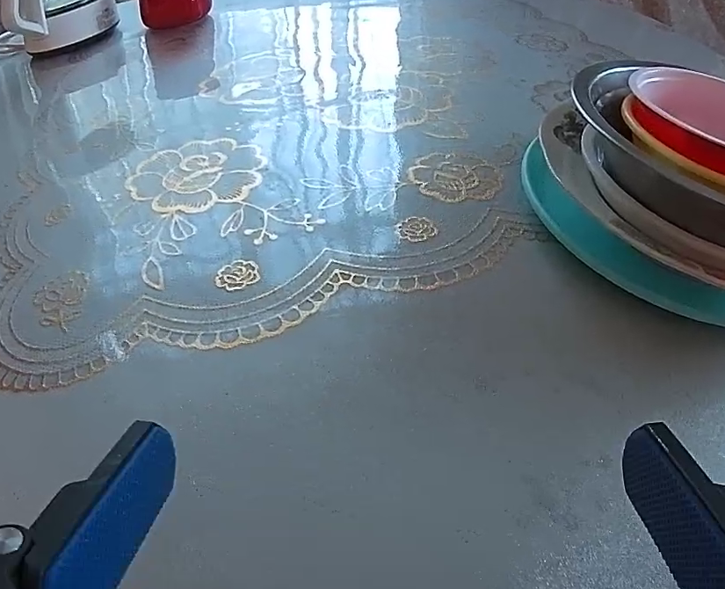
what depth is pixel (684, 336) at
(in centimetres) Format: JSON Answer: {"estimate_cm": 22.2}
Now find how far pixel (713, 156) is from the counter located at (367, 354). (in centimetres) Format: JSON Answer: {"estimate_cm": 18.4}
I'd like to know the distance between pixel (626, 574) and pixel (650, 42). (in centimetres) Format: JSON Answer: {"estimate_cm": 60.7}
